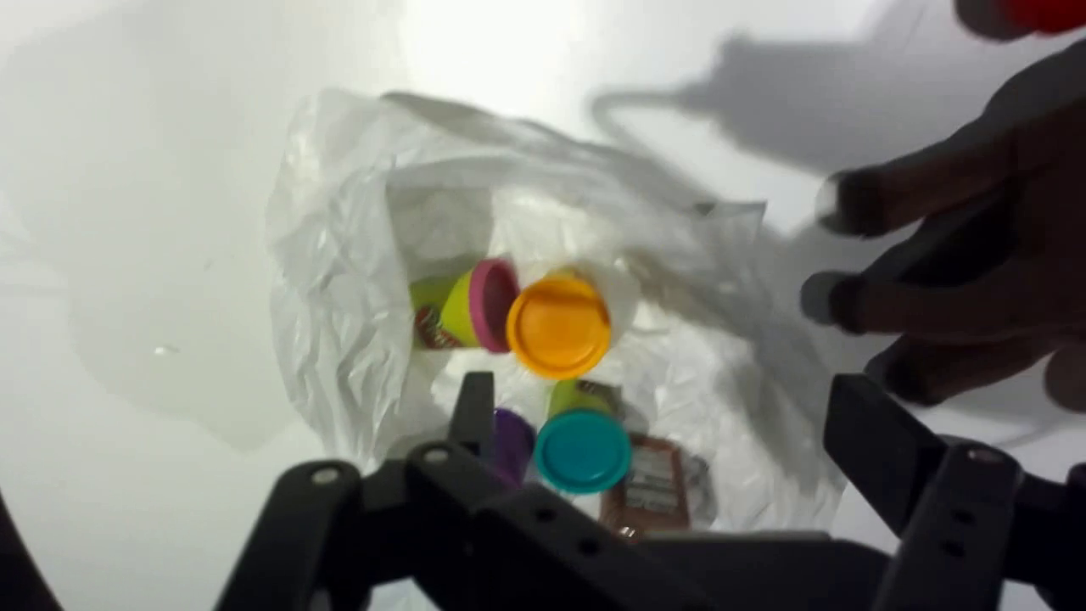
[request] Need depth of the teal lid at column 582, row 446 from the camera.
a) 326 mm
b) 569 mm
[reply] a
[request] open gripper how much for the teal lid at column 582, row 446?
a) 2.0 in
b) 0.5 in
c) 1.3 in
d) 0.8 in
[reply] a
